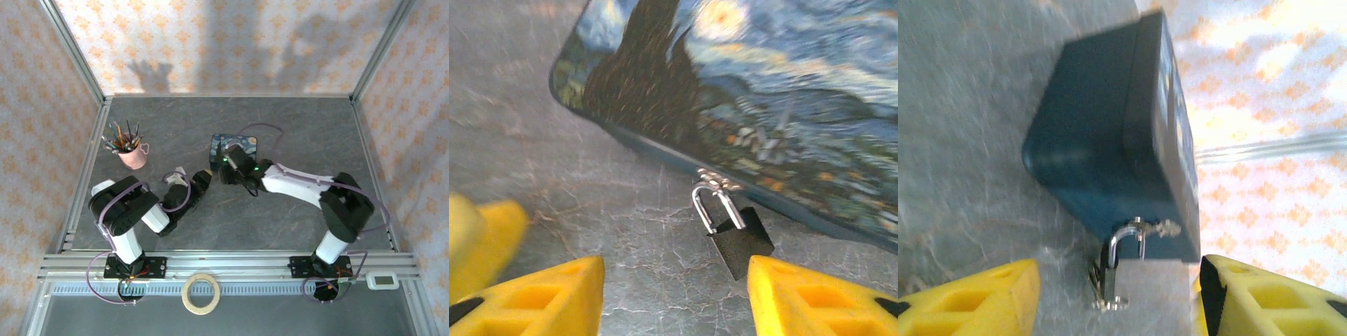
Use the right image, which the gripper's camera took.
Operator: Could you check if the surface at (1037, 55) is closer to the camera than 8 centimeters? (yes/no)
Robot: no
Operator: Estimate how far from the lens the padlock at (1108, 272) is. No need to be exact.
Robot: The depth of the padlock at (1108, 272) is 19 centimeters.
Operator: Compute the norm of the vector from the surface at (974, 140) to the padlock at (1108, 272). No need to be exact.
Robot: Straight-line distance, the surface at (974, 140) to the padlock at (1108, 272): 12 centimeters.
